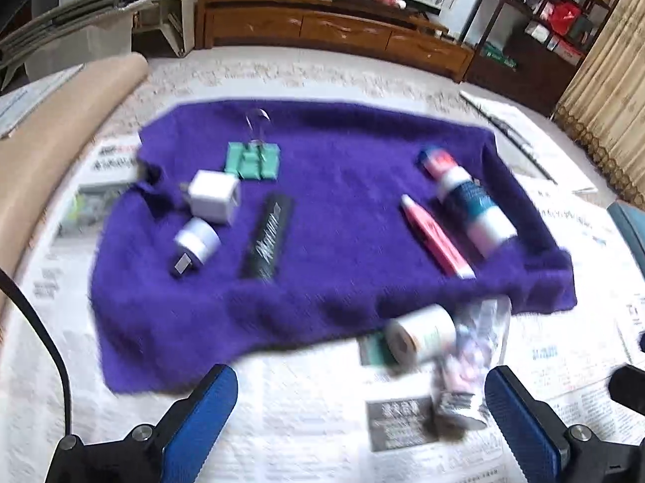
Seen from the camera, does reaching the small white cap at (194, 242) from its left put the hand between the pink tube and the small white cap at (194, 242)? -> No
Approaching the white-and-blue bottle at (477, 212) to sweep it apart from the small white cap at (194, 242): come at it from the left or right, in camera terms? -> Left
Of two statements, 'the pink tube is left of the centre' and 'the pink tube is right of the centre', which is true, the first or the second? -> The second
